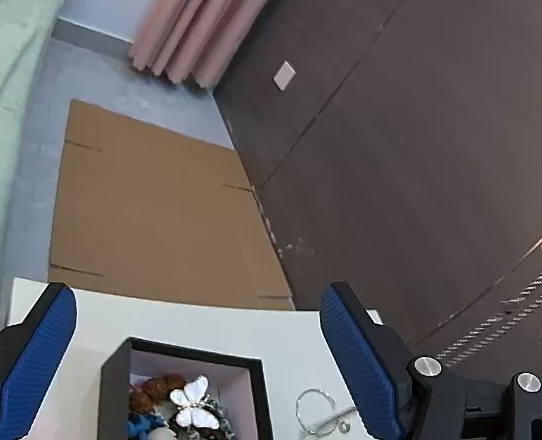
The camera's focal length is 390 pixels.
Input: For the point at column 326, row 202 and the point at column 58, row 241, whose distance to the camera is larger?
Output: the point at column 326, row 202
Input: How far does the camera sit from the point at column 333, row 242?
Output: roughly 1.069 meters
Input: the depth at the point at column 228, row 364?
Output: roughly 0.267 meters
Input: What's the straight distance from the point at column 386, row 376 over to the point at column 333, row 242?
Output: roughly 0.999 meters
